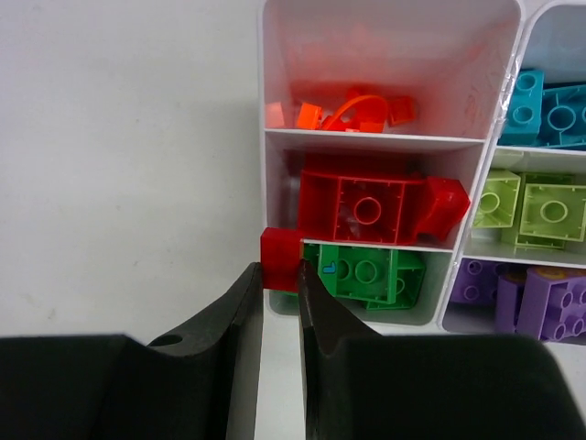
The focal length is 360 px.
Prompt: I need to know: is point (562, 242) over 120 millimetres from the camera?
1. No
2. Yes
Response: 2

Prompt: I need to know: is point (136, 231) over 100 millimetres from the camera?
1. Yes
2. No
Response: 1

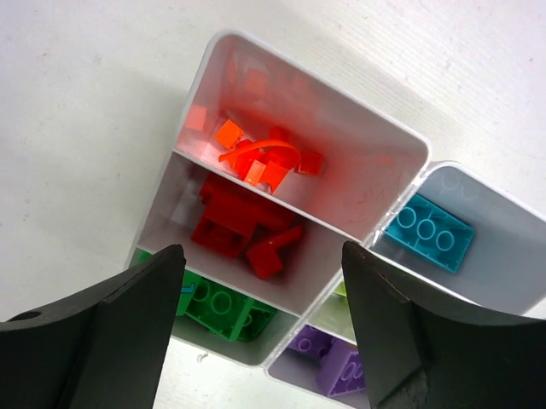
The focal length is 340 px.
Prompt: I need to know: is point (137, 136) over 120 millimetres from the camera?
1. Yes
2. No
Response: 1

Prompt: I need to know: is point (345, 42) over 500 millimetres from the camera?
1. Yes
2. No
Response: 2

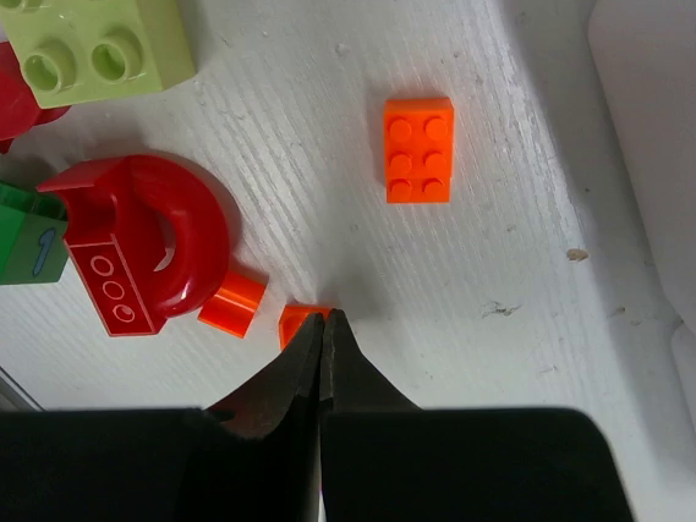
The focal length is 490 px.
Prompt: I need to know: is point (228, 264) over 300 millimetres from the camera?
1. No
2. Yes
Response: 1

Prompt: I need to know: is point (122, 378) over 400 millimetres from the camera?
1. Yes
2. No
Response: 2

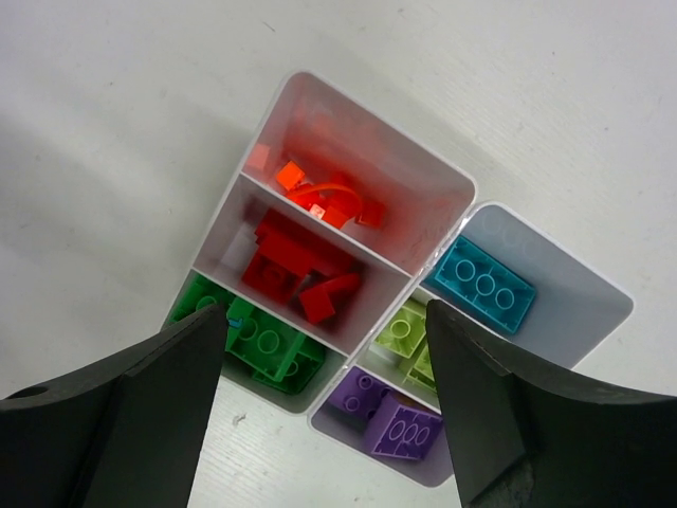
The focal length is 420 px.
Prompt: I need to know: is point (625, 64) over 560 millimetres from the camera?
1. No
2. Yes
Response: 1

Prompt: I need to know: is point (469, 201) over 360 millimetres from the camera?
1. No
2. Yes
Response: 1

